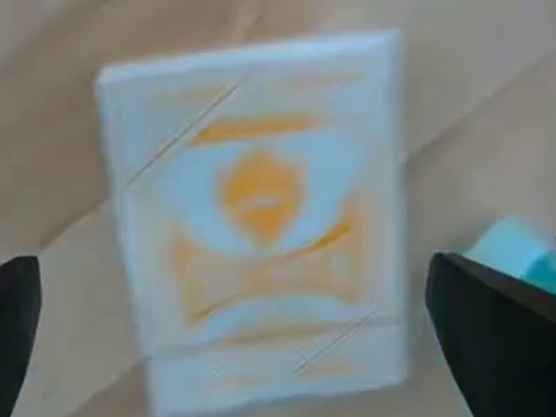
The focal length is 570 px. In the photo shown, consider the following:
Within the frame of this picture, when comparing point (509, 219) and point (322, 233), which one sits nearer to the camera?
point (322, 233)

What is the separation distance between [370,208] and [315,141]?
0.02 m

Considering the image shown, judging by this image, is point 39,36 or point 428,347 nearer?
point 39,36

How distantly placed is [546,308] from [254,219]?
0.209 feet

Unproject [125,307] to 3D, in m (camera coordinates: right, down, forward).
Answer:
(-0.043, 0.028, 0.156)

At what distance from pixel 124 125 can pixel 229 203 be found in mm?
30

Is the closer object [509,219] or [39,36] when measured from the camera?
[39,36]

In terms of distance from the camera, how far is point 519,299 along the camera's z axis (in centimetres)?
9.1

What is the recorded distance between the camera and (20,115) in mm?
133

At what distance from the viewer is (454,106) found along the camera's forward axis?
15.4 cm

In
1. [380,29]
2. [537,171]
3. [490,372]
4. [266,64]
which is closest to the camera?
[490,372]

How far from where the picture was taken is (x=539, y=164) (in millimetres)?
164

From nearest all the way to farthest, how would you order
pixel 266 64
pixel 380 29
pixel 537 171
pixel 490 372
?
pixel 490 372 < pixel 266 64 < pixel 380 29 < pixel 537 171

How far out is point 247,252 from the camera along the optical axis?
0.446 feet

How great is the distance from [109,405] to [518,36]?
15.0 cm

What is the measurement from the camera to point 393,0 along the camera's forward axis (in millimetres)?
141

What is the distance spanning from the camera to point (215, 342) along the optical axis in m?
0.14

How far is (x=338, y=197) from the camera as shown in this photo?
0.14 metres

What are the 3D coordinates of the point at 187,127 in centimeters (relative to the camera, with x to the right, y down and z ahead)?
(-2.0, -1.8, 12.4)

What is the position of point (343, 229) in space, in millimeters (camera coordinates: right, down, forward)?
(15, 5, 139)

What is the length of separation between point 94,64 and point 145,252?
0.155 feet

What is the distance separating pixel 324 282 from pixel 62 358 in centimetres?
7.8

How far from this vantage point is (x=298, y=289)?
14.3 cm
